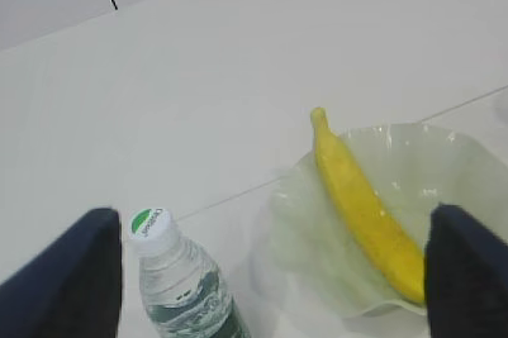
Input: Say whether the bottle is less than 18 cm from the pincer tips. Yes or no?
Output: No
